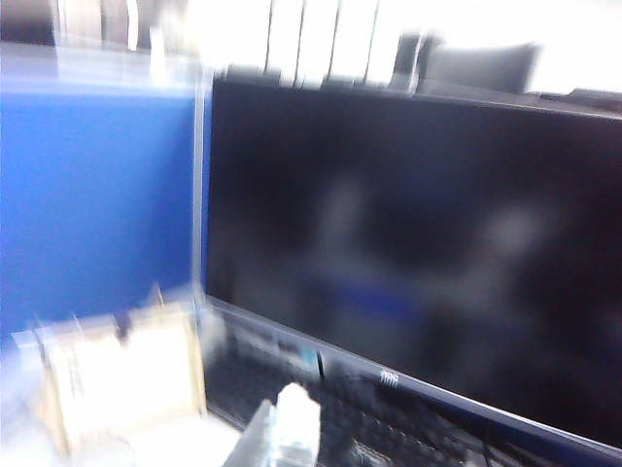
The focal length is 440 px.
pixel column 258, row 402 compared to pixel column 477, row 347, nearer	Pixel column 477, row 347
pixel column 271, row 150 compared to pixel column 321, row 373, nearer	Pixel column 271, row 150
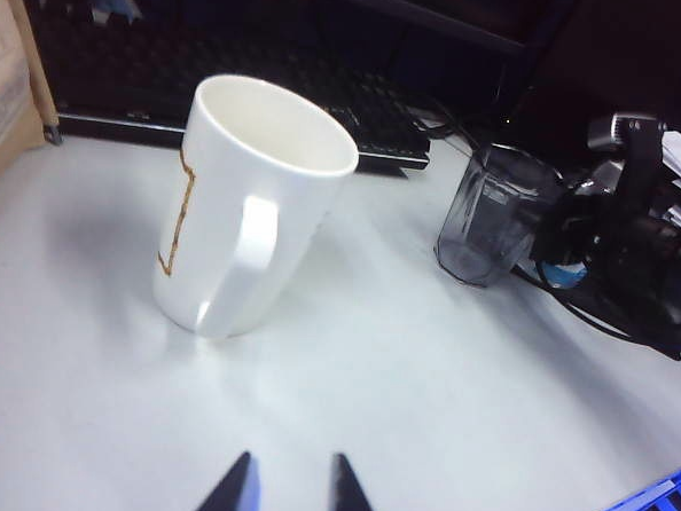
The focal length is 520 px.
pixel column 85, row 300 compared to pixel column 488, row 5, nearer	Pixel column 85, row 300
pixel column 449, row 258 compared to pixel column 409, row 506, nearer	Pixel column 409, row 506
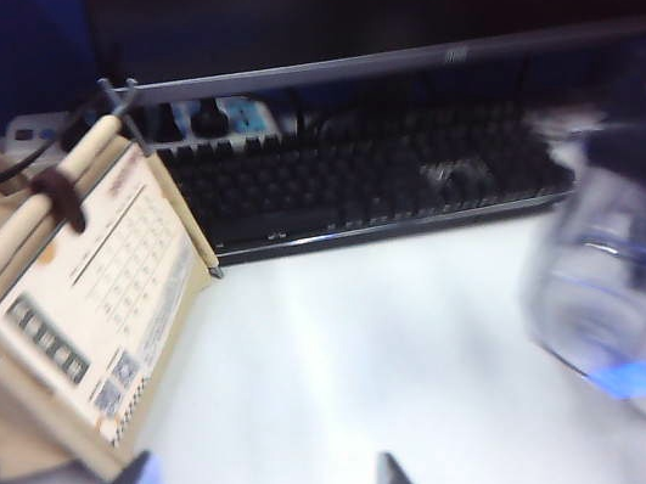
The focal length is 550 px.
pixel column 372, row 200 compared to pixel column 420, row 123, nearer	Pixel column 372, row 200
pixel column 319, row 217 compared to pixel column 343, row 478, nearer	Pixel column 343, row 478
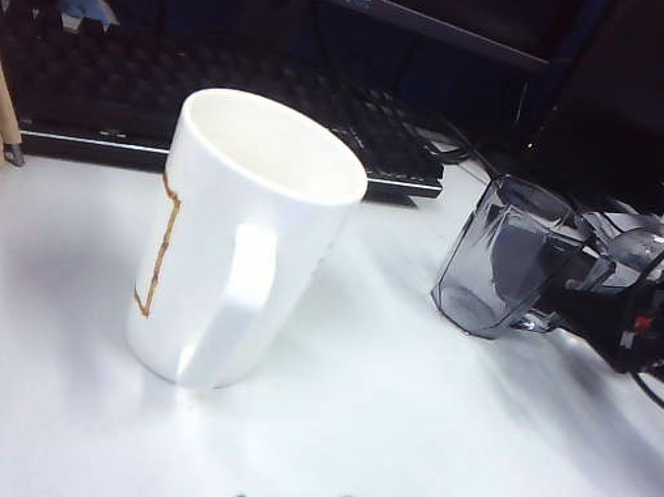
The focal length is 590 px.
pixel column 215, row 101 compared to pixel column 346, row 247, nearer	Pixel column 215, row 101
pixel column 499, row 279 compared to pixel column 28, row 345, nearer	Pixel column 28, row 345
